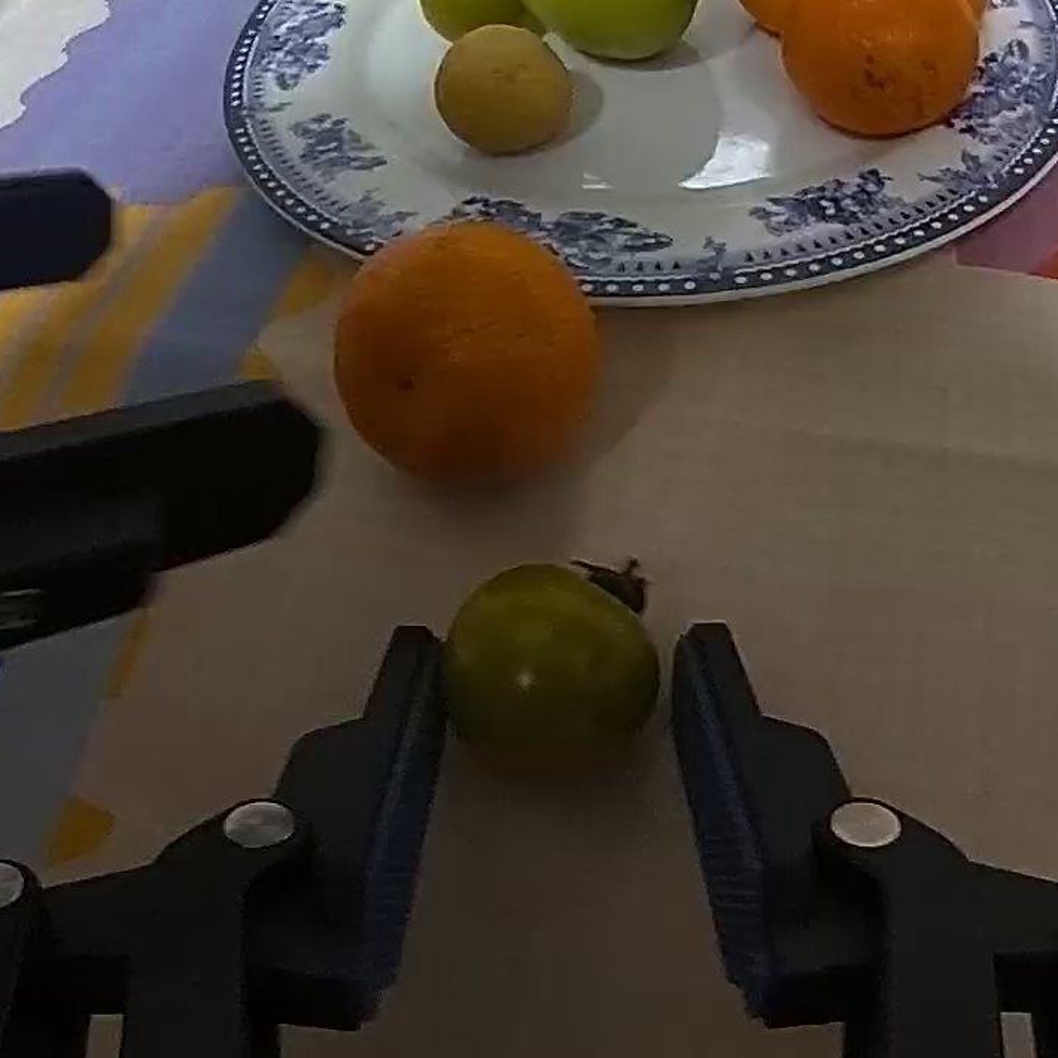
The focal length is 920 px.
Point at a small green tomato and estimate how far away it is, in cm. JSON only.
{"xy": [550, 665], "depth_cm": 10.7}
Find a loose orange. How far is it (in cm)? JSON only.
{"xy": [465, 349], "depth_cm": 12.6}
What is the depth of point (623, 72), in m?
0.207
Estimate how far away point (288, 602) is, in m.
0.142
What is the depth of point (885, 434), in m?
0.145
